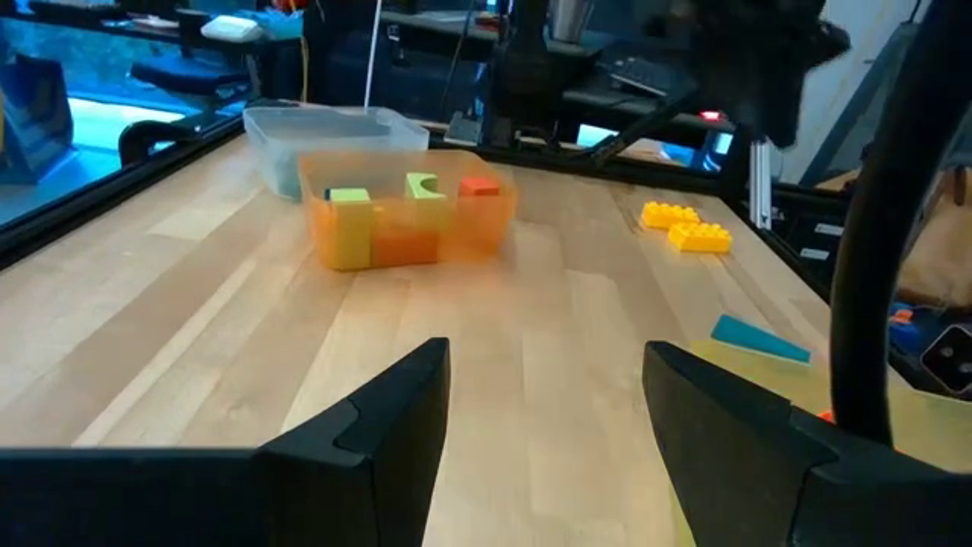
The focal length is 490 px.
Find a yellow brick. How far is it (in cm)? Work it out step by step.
Location: (703, 237)
Endpoints: (669, 238), (731, 238)
Span in pixels = 731 − 669 = 62 px
Physical span ≈ 7.1 cm
Depth = focal length × physical span / span in pixels = 490 × 7.1 / 62 = 56.1 cm
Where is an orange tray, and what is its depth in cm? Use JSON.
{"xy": [430, 218], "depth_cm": 43.0}
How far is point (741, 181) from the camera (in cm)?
74.5
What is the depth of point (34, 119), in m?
2.418
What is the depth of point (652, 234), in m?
0.590
